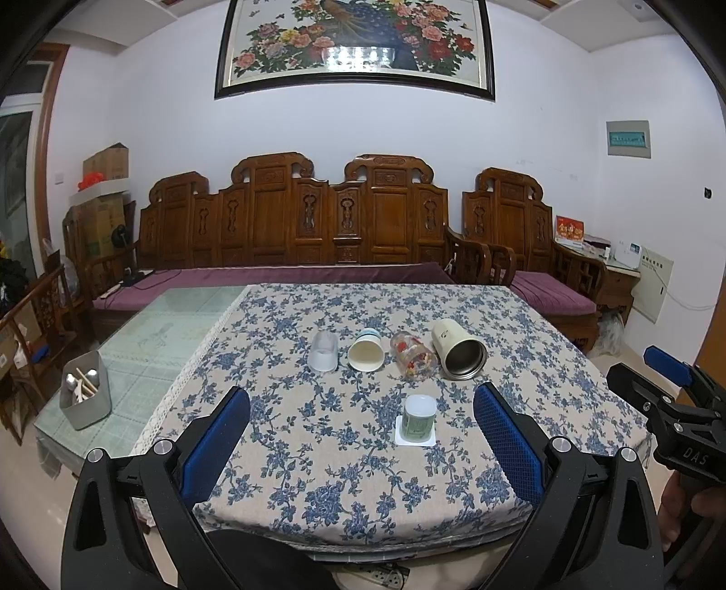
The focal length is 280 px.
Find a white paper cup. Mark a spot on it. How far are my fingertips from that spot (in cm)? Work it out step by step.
Where the fingertips would meet: at (362, 381), depth ≈ 13.1 cm
White paper cup: at (366, 355), depth ≈ 54.1 cm
Forward = object depth − fingertip depth = 54.1 − 13.1 = 41.0 cm
Right of the fingertips ≈ 0.8 cm
Down from the fingertips ≈ 5.7 cm
Total distance = √(forward² + right² + down²) = √(41.0² + 0.8² + 5.7²) = 41.4 cm
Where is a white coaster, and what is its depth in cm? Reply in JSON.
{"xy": [402, 441], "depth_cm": 39.1}
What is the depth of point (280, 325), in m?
0.710
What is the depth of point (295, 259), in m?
1.608
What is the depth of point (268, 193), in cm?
151.9
